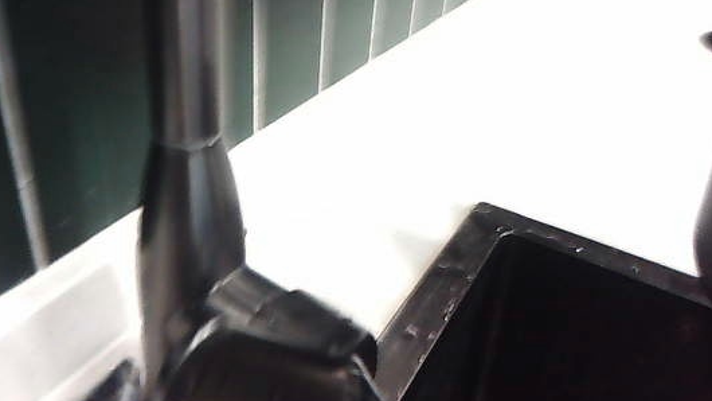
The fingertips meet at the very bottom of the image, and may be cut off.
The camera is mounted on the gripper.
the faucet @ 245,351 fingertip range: 51 millimeters
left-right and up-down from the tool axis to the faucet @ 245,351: 4 millimeters left, then 35 millimeters down
